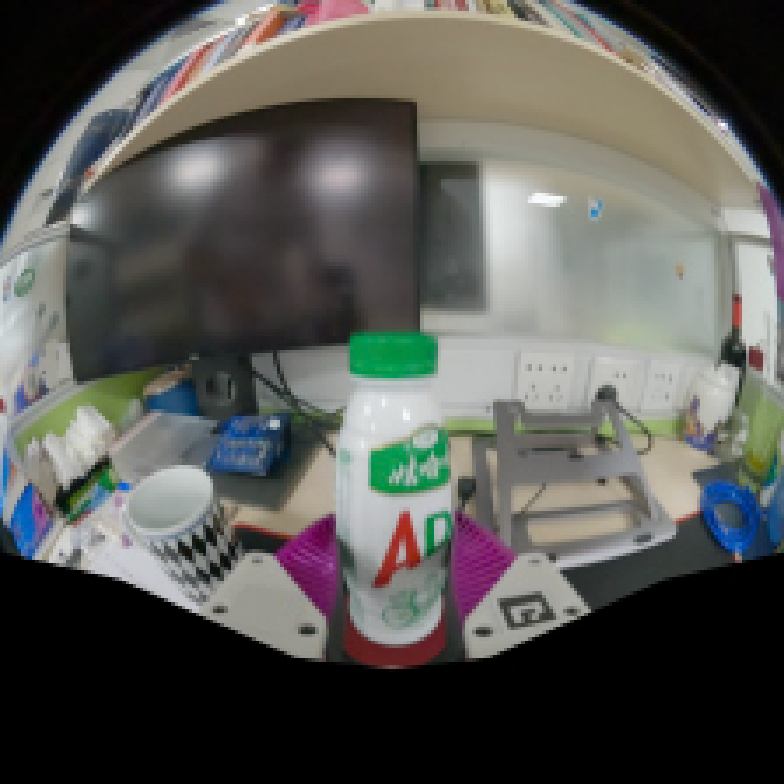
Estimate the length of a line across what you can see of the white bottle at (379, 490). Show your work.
True size ~ 4.2 cm
Edge pixels: (337, 490), (449, 490)
Size in the image = 449 - 337 = 112 px
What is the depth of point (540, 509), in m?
0.288
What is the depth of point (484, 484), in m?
0.329
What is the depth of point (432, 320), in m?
0.424
